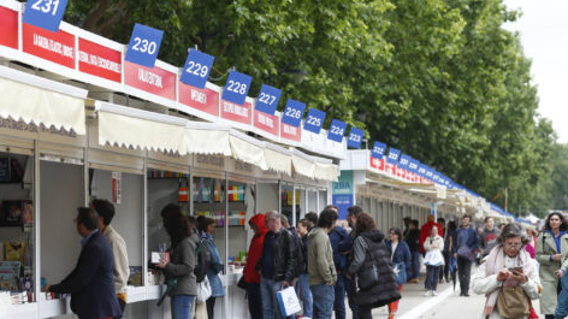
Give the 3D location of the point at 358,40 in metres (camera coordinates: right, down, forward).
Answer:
(1.94, -3.13, 28.72)

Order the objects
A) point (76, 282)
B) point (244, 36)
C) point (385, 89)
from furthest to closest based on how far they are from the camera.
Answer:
point (385, 89)
point (244, 36)
point (76, 282)

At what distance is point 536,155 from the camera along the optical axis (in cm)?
6682

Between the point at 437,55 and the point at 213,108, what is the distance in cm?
2575

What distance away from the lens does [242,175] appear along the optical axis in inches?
621

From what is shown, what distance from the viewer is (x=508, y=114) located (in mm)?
54955

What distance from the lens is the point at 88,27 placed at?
76.0ft

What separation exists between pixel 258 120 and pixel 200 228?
14.1 ft

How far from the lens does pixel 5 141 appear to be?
889 centimetres

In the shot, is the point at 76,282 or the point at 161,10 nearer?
the point at 76,282

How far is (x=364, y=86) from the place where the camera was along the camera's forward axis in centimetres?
3578

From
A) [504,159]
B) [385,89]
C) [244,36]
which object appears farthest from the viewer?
[504,159]

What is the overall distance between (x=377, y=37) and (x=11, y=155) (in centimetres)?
2330

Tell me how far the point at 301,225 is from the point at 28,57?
7123 millimetres

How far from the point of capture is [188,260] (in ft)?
37.5

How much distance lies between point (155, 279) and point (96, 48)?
2890 millimetres

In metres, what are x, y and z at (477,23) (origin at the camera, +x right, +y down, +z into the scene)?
(7.59, -5.35, 43.25)

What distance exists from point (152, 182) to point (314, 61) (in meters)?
17.0

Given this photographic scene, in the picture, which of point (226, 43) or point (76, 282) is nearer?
point (76, 282)

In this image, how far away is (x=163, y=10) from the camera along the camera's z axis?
2191 centimetres

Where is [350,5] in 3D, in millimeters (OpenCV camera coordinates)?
(1635, -3777, 26843)

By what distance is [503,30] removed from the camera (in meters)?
43.5

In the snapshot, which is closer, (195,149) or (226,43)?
(195,149)
